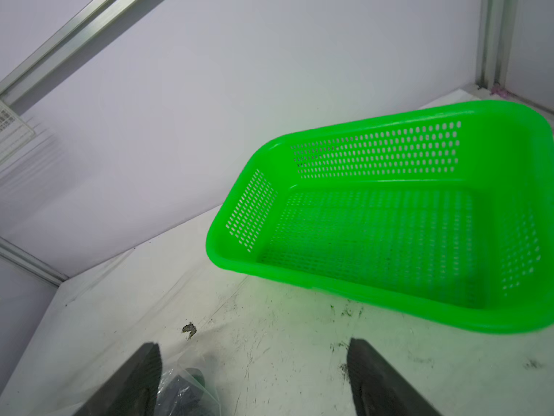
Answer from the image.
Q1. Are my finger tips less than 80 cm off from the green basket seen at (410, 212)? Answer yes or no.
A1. yes

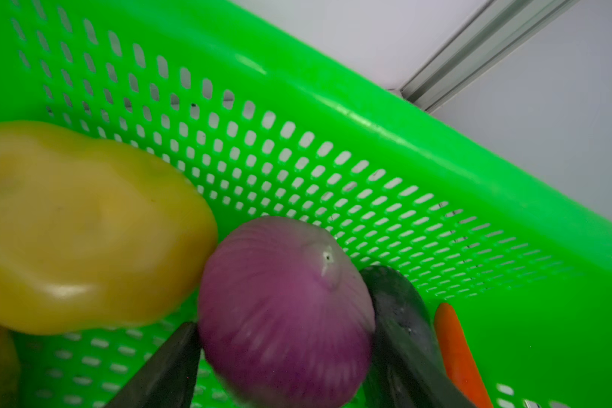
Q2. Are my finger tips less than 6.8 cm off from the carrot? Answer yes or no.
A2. no

